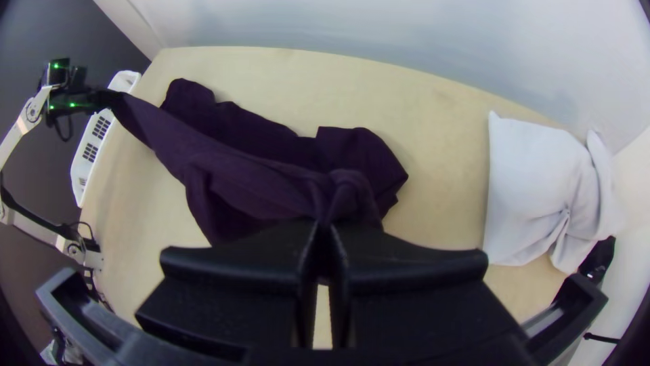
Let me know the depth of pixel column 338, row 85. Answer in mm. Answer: ~363 mm.
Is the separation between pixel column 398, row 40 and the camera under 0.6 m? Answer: Yes.
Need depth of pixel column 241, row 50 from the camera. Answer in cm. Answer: ~46.8 cm.
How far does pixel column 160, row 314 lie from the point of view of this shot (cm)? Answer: ~2.6 cm.
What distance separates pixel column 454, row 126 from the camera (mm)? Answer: ~292 mm.
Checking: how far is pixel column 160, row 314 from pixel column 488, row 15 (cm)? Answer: ~48.2 cm.
